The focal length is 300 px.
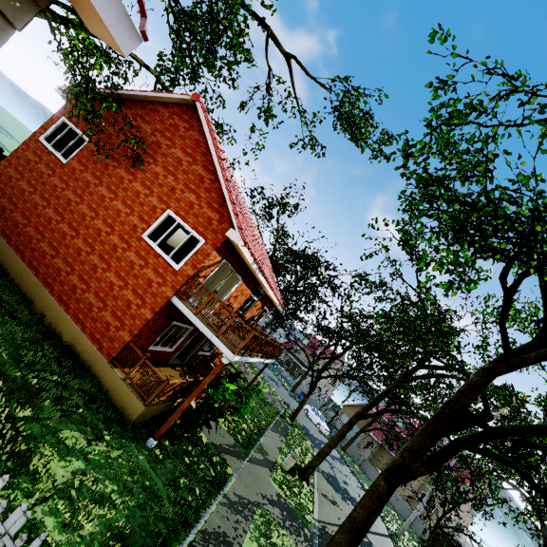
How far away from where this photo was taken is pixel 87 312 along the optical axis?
10512 mm

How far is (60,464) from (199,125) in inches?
456

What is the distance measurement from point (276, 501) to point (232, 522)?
4122 mm

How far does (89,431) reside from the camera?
7.88 m

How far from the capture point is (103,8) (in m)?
2.25

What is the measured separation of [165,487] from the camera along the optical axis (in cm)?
826

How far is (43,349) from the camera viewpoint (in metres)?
9.37

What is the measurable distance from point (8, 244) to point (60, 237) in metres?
2.19

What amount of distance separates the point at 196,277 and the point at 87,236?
4568 millimetres

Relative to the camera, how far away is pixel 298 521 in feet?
41.6

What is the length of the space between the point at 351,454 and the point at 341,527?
3482 cm

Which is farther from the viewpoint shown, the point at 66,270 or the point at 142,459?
the point at 66,270

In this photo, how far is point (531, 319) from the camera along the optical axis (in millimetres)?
10128

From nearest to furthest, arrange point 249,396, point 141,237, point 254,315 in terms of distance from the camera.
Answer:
1. point 141,237
2. point 249,396
3. point 254,315

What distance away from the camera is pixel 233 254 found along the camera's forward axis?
38.8 ft

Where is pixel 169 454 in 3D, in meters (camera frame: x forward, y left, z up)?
(9.62, 3.36, -5.84)

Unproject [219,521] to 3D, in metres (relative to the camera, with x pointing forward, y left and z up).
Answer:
(8.85, 1.62, -7.44)

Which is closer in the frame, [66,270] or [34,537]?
[34,537]

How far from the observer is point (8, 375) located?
24.8 feet

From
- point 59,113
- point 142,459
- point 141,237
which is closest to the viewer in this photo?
point 142,459

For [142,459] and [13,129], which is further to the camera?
[13,129]

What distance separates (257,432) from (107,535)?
1293 cm

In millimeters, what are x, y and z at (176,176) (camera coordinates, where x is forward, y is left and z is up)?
(11655, 3689, 3658)
